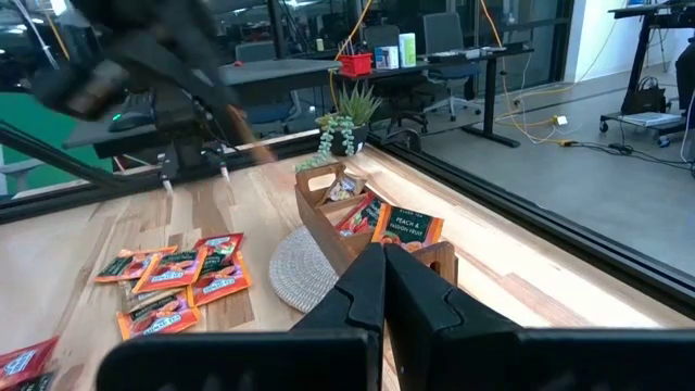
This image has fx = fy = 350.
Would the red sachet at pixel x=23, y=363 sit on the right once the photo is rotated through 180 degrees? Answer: Yes.
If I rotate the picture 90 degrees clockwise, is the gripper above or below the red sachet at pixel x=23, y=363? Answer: Below.
